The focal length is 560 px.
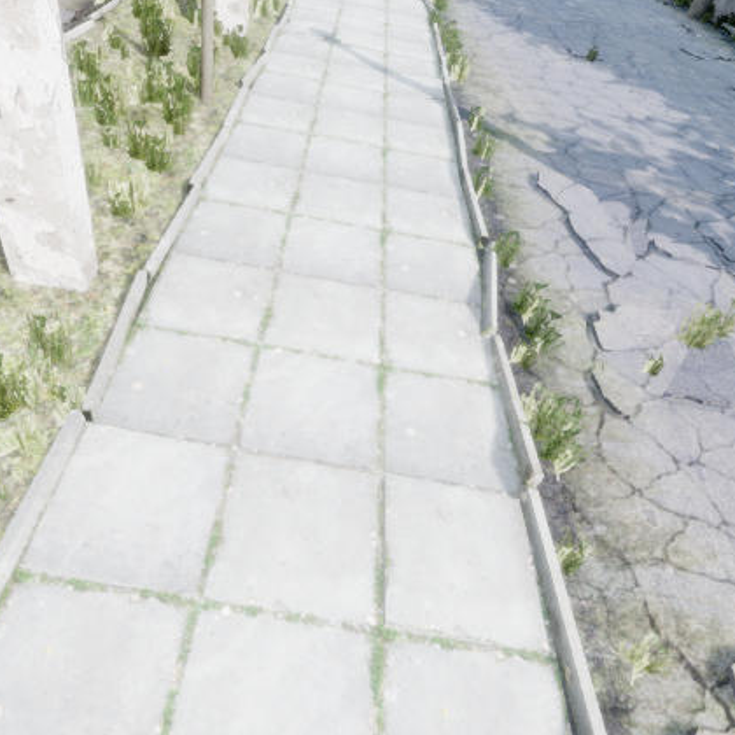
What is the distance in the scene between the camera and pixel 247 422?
3.90 metres

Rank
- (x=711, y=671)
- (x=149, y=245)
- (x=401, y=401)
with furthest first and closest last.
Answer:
(x=149, y=245)
(x=401, y=401)
(x=711, y=671)

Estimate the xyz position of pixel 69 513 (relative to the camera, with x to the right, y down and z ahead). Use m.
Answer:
(-1.72, 0.83, 3.13)

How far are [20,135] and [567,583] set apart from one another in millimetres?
4523

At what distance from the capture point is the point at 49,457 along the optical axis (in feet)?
10.6

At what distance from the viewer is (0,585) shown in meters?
2.81

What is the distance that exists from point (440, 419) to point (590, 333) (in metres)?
2.02

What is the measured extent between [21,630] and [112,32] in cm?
838

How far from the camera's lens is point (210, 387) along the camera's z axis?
13.2ft

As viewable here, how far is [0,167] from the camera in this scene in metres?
3.58

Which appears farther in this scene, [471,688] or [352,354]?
[352,354]

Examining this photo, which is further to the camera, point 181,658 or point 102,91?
point 102,91

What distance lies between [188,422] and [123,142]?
3.71m

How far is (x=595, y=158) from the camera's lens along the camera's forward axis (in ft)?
27.5

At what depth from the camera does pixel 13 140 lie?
3447 mm

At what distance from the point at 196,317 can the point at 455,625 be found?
289cm

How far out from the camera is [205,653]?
9.50 feet

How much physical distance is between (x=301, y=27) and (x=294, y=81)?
109 inches

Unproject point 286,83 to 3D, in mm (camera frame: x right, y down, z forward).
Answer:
(-1265, -4380, 8227)

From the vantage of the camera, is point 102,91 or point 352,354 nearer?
point 352,354

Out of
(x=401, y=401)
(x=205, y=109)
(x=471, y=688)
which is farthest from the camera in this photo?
(x=205, y=109)

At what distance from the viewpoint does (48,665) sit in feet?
8.81

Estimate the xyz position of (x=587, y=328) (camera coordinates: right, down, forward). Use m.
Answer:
(2.03, -0.39, 5.48)
